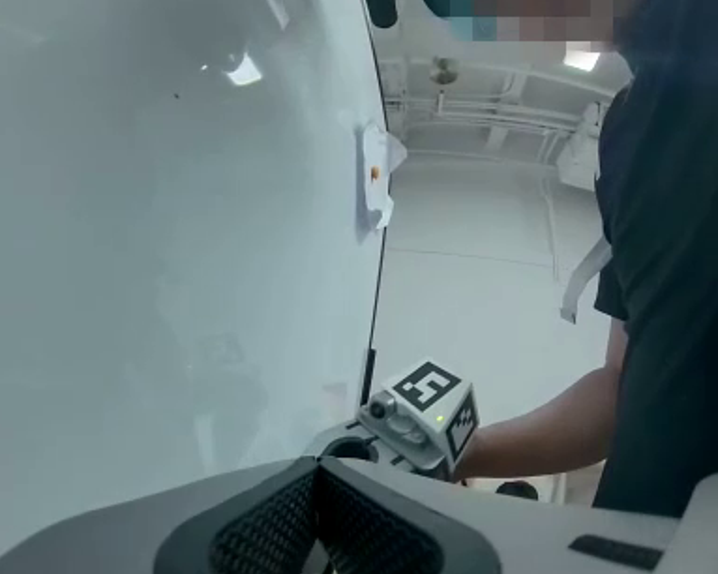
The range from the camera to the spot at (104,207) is 7.8 cm.
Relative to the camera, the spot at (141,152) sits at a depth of 9.0 cm.
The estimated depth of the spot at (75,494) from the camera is 5.9 cm.
